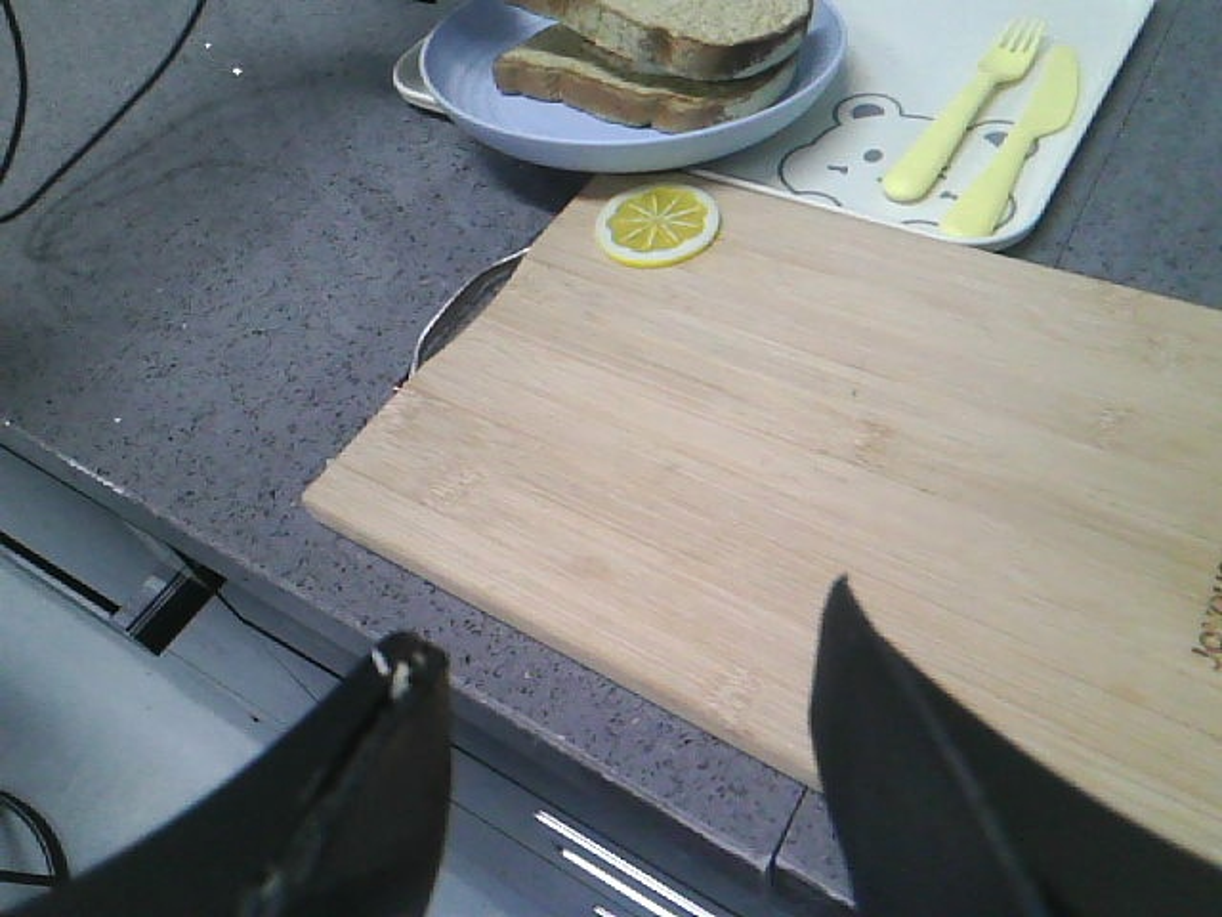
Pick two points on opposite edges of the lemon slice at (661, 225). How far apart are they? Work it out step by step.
Physical span: about 5.7 cm
Edges: (596, 225), (718, 225)
Apparent span = 718 - 596 = 122 px
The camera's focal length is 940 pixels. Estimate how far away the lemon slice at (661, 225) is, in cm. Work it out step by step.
Depth = focal length * physical span / apparent span = 940 * 5.7 / 122 = 43.9 cm
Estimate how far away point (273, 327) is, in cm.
45.8
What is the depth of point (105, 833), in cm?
121.5
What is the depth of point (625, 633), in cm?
31.6
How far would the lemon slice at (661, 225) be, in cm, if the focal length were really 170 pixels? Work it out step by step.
Depth = focal length * physical span / apparent span = 170 * 5.7 / 122 = 7.9 cm
